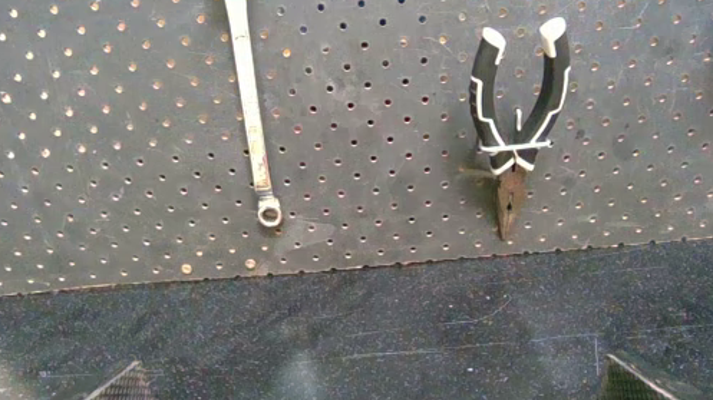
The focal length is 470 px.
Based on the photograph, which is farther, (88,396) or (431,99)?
(431,99)

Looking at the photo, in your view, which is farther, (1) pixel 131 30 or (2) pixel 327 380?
(1) pixel 131 30

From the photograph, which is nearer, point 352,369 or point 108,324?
point 352,369

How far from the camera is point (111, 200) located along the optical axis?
1.160ft

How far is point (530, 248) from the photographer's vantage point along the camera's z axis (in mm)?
373

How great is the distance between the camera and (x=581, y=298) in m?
0.322

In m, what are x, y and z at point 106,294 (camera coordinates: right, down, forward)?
(-0.203, 0.077, 0.377)

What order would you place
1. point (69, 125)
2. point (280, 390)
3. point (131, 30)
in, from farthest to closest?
point (69, 125) → point (131, 30) → point (280, 390)

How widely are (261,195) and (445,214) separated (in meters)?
0.141

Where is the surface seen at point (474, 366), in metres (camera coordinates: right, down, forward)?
(0.072, 0.102, 0.281)

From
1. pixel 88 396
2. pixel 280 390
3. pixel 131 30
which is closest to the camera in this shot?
pixel 88 396

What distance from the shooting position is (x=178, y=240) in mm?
367

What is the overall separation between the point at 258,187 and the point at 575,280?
0.806ft

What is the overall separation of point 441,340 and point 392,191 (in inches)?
4.51

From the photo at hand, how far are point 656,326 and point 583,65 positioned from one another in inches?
7.06

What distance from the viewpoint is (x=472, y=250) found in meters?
0.373

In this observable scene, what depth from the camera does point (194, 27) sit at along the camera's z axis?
30.6 centimetres

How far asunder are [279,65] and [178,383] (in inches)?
8.51

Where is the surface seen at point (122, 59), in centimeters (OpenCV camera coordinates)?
(-15.6, -9.4, 31.3)

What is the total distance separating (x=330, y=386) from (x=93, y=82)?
25.6cm

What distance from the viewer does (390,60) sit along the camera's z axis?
315mm

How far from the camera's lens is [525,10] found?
0.995 feet

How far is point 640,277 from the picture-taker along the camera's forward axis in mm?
336
